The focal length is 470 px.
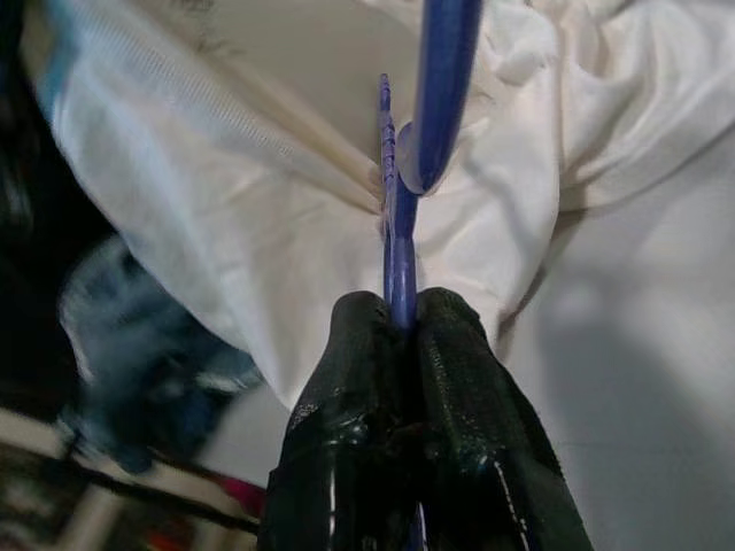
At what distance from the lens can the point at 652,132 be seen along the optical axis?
20.2 centimetres

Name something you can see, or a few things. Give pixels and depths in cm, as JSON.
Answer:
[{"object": "blue bar", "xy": [401, 229], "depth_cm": 9.6}]

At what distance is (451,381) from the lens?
0.067m

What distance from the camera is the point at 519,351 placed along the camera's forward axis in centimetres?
19.5

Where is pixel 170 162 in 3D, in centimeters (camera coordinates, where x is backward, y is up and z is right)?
(-21.2, 5.0, -8.9)

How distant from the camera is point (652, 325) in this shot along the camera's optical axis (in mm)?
160

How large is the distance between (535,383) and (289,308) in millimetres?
120

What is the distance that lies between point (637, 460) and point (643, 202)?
0.104 m

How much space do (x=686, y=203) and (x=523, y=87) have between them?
10.8cm

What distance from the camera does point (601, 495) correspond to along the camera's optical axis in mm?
144

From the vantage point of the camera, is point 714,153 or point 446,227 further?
point 446,227

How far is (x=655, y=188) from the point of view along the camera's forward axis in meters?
0.188

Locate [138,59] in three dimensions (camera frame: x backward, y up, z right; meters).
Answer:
(-0.197, 0.091, -0.097)

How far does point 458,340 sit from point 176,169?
0.594 feet

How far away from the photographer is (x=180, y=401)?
393mm

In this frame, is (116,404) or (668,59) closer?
(668,59)

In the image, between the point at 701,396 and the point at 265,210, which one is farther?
the point at 265,210

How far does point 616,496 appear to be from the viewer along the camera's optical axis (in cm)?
14.0
